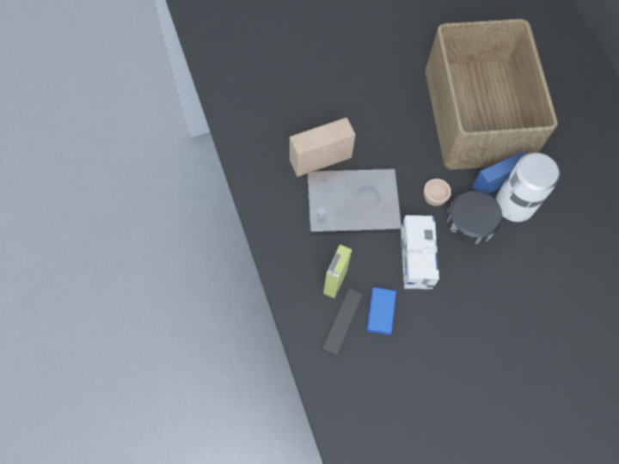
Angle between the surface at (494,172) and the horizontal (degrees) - 0°
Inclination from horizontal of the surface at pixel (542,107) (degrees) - 90°
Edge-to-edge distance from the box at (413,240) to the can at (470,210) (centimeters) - 3.3 centimetres
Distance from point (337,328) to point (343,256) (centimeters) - 12.5 centimetres
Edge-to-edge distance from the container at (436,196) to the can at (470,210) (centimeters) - 1.0 centimetres
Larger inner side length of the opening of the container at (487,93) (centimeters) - 20.9 centimetres
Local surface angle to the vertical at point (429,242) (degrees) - 90°
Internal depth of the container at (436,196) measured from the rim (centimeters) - 1.5 centimetres
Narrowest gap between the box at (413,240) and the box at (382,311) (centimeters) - 1.8 centimetres
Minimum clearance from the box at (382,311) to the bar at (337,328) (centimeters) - 1.5 centimetres
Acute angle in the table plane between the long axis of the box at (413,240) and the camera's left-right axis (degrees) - 90°
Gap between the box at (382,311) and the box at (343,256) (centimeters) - 4.9 centimetres
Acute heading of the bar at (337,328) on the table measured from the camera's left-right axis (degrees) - 66°
